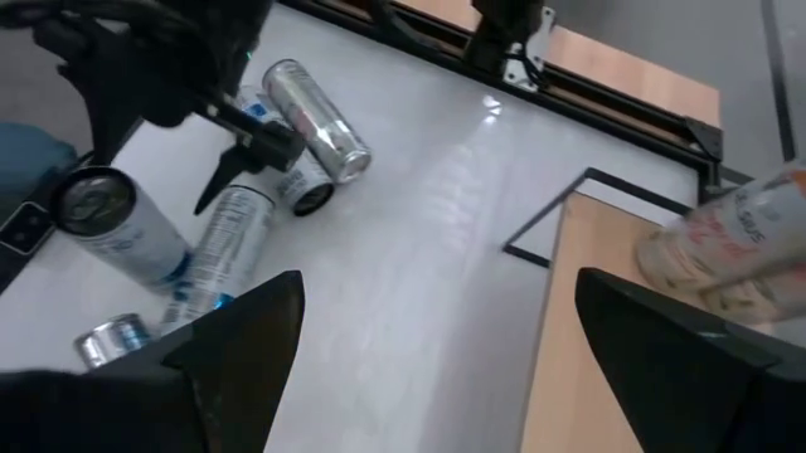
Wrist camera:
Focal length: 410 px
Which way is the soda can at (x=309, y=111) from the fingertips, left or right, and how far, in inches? 4.6 inches to the left.
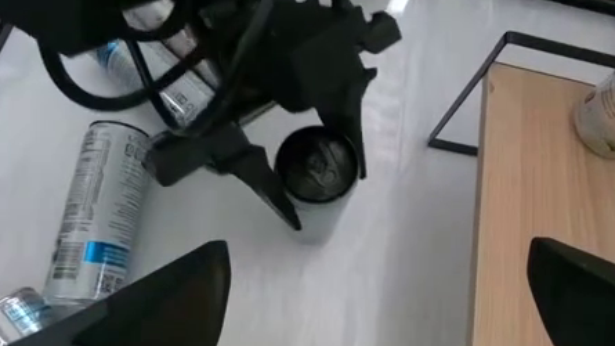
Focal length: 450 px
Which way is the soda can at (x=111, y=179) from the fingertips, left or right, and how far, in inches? 7.9 inches to the left.
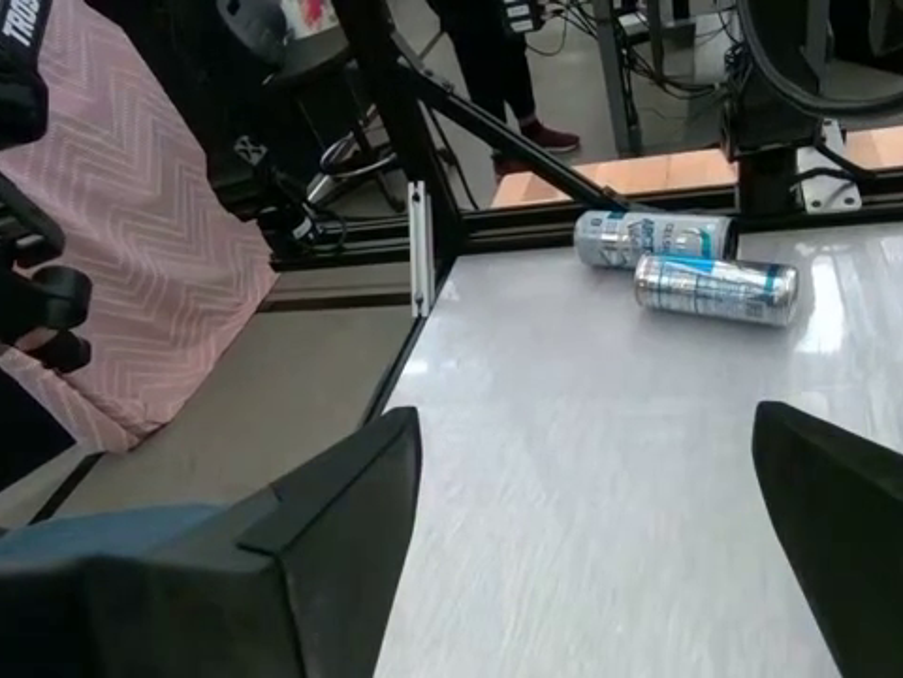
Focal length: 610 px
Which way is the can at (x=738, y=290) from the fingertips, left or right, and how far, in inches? 6.7 inches to the right.
